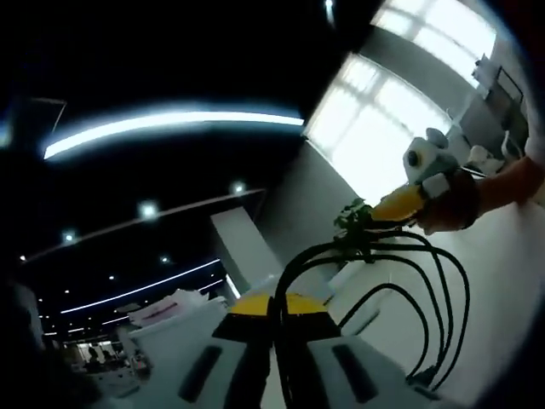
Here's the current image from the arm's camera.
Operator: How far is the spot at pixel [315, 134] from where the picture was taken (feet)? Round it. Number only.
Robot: 9
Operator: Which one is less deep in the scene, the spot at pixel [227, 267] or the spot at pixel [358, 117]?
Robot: spot at pixel [358, 117]
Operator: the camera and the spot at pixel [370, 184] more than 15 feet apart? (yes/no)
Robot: No.
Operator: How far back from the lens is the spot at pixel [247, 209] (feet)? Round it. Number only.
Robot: 14
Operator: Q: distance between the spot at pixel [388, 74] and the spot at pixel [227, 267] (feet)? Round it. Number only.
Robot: 14
